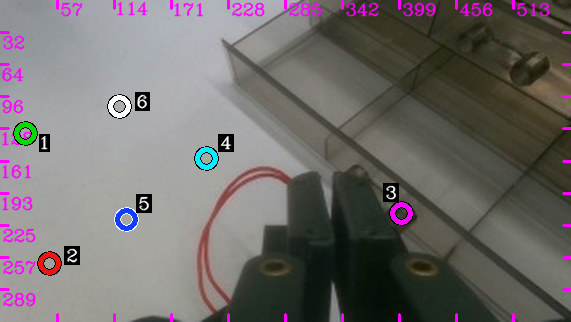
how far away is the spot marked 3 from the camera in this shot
~15.6 cm

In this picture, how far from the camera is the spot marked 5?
~18.7 cm

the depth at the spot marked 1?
~22.0 cm

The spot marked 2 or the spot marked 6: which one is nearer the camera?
the spot marked 2

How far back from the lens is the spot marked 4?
~20.4 cm

